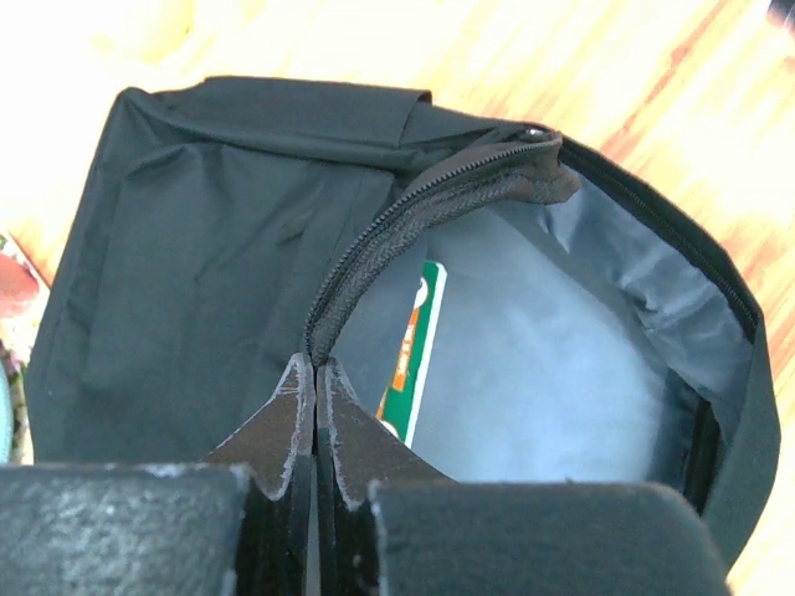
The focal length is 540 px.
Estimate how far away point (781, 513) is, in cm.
28.4
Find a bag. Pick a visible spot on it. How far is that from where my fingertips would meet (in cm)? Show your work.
Where the fingertips would meet: pixel (316, 366), depth ≈ 14.9 cm
Bag: pixel (287, 195), depth ≈ 34.7 cm
Forward = object depth - fingertip depth = 34.7 - 14.9 = 19.8 cm
Right of the fingertips ≈ -2.1 cm
Down from the fingertips ≈ -8.7 cm
Straight-line distance = sqrt(forward^2 + right^2 + down^2) = sqrt(19.8^2 + (-2.1)^2 + (-8.7)^2) = 21.7 cm
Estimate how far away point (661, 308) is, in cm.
27.8
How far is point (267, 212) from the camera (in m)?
0.35
